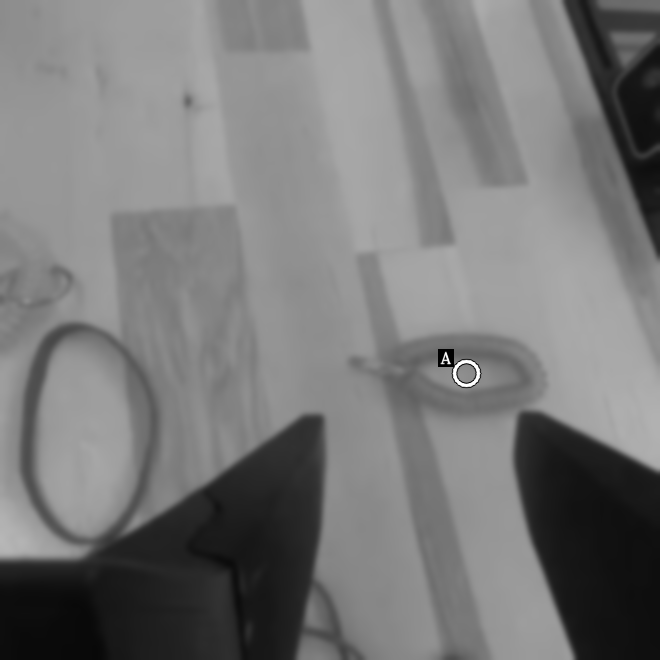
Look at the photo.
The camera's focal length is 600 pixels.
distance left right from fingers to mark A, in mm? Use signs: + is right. 25
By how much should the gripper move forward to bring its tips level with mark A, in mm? 115
